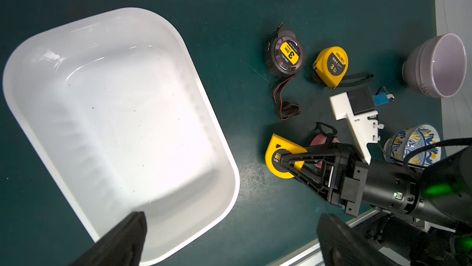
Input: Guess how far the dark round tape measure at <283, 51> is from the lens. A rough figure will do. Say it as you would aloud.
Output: twenty-seven centimetres
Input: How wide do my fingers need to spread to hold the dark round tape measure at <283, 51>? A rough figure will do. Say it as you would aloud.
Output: six centimetres
